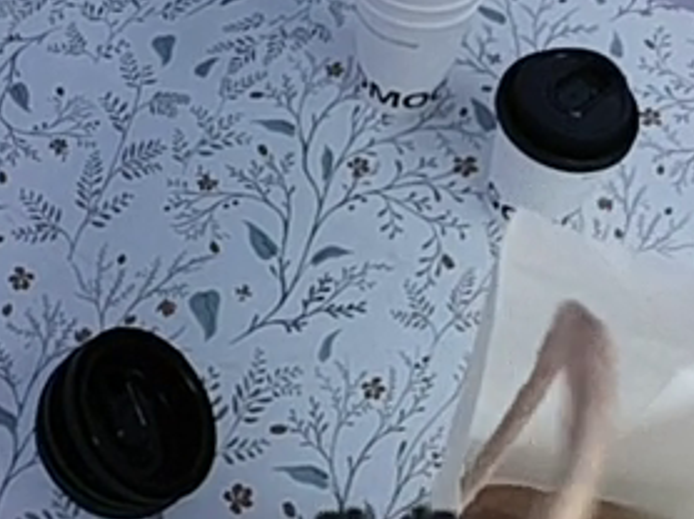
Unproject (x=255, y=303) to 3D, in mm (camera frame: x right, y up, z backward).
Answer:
(-57, -28, -537)

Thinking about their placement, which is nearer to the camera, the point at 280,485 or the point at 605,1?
the point at 280,485

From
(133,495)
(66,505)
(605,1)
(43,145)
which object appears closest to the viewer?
(133,495)

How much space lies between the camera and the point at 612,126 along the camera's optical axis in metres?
0.47

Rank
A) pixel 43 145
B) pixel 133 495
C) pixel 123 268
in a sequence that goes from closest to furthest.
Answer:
pixel 133 495, pixel 123 268, pixel 43 145

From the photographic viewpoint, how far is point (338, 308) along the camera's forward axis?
0.54 m

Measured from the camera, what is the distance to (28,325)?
51.6cm

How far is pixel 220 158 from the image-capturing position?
58.8 cm

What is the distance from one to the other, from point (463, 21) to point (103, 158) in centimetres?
26.5

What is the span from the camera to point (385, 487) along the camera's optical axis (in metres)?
0.48

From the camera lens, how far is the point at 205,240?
55.4cm

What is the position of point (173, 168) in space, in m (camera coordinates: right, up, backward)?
(-0.120, 0.062, -0.581)

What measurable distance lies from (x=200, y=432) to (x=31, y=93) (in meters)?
0.32

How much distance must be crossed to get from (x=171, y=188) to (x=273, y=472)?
0.21m

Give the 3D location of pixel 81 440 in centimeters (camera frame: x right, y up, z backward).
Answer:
(-12.1, -8.5, -37.5)

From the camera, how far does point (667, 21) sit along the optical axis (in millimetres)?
687

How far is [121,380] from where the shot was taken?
42.0 cm

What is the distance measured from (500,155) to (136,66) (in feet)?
0.96

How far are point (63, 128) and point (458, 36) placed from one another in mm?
289

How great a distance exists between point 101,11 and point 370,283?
31.8 cm

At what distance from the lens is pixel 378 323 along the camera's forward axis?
1.754ft

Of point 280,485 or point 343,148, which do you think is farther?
point 343,148
